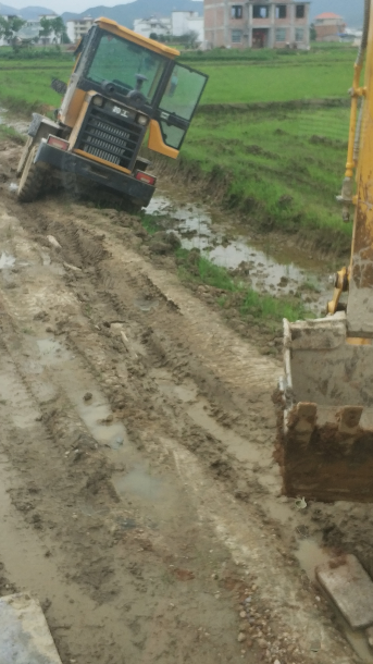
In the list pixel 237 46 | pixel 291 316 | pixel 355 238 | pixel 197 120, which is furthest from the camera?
pixel 237 46

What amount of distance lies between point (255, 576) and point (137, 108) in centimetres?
777

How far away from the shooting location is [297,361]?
13.4 ft

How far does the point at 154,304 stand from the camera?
7.36 metres

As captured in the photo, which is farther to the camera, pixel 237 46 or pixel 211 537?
pixel 237 46

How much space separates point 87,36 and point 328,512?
8.03m

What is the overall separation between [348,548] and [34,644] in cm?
170

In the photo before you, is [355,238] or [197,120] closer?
[355,238]

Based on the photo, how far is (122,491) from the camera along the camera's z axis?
14.7ft

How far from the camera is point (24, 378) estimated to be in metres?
5.85

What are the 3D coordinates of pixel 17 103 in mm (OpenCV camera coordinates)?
(-5009, -6776, 22297)

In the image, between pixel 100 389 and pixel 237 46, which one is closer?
pixel 100 389

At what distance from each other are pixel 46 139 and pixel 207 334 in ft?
16.3

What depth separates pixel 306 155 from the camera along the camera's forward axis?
45.0 feet

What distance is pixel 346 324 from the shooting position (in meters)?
3.93

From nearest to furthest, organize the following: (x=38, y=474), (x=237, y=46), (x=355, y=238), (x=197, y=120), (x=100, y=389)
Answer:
(x=355, y=238), (x=38, y=474), (x=100, y=389), (x=197, y=120), (x=237, y=46)

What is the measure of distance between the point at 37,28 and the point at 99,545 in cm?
5321

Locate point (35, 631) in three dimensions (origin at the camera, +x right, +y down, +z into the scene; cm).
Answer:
(-64, 127, 330)

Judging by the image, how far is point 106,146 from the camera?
1033 cm

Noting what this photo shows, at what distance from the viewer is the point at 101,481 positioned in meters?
4.49

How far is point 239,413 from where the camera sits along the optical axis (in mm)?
5396

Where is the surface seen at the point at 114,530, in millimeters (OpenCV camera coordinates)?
(-380, 1043, 4087)

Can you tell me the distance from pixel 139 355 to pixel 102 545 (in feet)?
8.36
